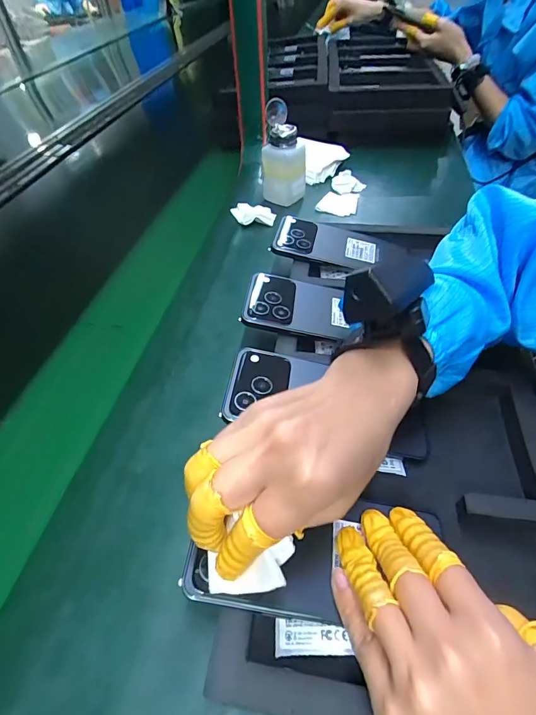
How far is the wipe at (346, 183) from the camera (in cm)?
64.3
